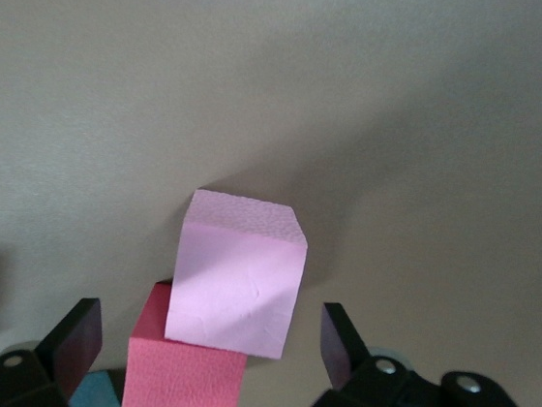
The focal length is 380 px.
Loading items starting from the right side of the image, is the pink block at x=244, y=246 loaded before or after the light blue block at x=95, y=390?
before
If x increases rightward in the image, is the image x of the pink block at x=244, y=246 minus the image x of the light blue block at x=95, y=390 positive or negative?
positive
